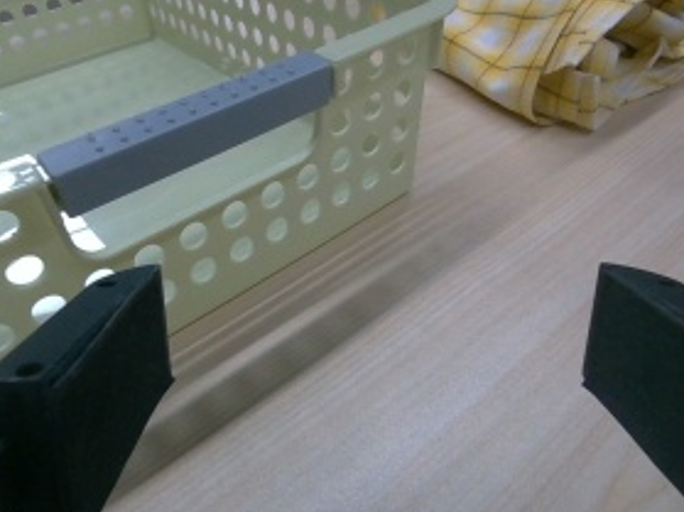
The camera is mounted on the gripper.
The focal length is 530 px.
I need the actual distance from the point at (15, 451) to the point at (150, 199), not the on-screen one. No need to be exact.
The real-world distance between the point at (15, 451) and the point at (150, 199) is approximately 0.19 m.
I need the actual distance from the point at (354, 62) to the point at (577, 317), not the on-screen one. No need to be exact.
The real-world distance between the point at (354, 62) and the point at (577, 317) is approximately 0.11 m.
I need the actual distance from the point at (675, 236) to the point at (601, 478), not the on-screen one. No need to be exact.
The real-world distance between the point at (675, 236) and the point at (601, 478) is approximately 0.11 m.
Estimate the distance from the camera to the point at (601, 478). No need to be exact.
The camera sees the point at (601, 478) at a depth of 0.14 m.
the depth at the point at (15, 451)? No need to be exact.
From the viewpoint of this photo, the point at (15, 451) is 0.06 m away.
